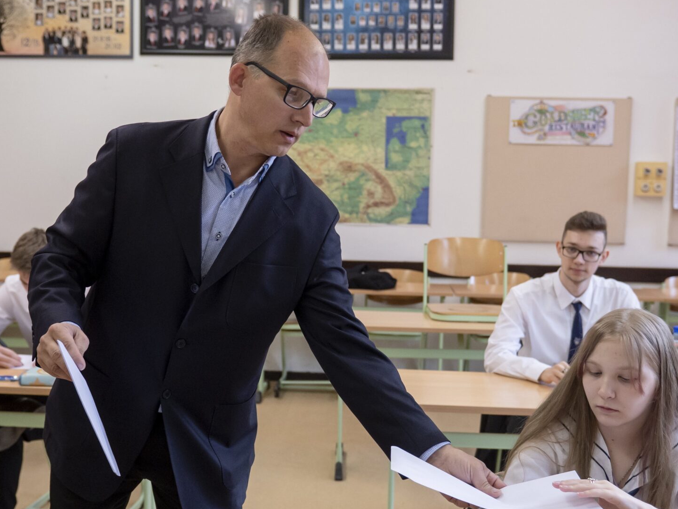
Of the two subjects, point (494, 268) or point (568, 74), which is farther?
point (568, 74)

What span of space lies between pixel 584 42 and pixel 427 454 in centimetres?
462

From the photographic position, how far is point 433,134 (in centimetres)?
531

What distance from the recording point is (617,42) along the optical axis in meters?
5.25

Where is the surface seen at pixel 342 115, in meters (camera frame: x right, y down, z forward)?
(0.03, -0.99, 5.30)

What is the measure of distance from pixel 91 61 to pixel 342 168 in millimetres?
1985

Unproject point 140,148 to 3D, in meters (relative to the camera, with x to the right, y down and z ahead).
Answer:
(-0.38, -0.20, 1.42)

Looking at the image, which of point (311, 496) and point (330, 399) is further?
point (330, 399)

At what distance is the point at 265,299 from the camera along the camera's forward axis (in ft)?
4.59

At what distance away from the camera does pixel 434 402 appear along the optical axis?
2.31m

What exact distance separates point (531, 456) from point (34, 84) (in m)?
4.96

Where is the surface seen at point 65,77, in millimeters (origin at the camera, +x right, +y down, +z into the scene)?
(-1999, -1286, 5370)

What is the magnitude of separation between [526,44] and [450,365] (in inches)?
93.1

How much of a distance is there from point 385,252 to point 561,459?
12.8 ft

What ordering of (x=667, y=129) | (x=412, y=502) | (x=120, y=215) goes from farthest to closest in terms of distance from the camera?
(x=667, y=129) > (x=412, y=502) > (x=120, y=215)

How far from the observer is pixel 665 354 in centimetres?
150

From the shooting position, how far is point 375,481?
361 cm

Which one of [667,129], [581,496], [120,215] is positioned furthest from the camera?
[667,129]

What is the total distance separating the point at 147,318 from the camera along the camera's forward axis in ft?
4.48

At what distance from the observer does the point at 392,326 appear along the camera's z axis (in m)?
3.53

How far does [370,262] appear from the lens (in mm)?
5408

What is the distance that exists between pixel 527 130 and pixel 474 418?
205cm

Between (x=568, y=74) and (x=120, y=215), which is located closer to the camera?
(x=120, y=215)
